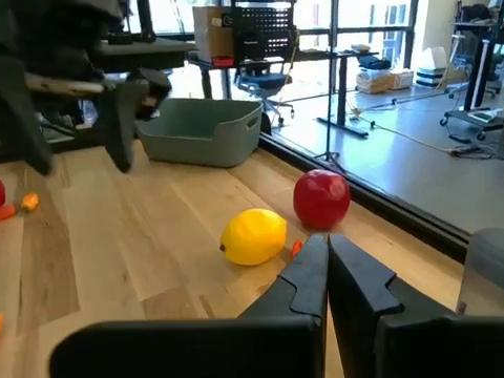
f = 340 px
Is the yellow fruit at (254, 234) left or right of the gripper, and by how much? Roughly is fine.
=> 5cm to the left, approximately.
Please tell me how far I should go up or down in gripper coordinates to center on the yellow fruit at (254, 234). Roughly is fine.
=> Shift 10cm down.
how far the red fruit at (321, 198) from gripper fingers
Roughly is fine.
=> It measures 26cm.
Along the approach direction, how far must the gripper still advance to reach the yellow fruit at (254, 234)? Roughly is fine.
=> 19cm from the fingertips.
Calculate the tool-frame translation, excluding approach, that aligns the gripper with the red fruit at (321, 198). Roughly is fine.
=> The gripper should go 1cm to the right and 8cm down.
